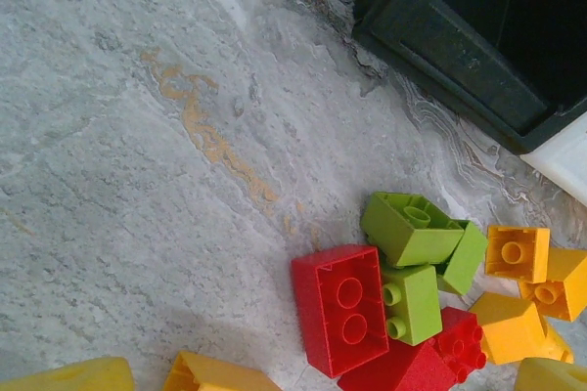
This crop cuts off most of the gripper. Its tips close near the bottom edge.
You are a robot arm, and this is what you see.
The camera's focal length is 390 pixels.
finger alignment to the lime green lego at (414, 234) = 3.7 cm to the right, then 0.4 cm up.
left/right shift for the orange-yellow brick at (568, 288) = 15.3 cm to the right.
forward gap from the gripper tips along the tool axis to the orange-yellow brick at (568, 288) = 13.1 cm.
end effector tip to the red lego at (338, 288) distance = 6.3 cm.
forward end effector travel left to the lime green lego at (414, 234) = 7.4 cm.
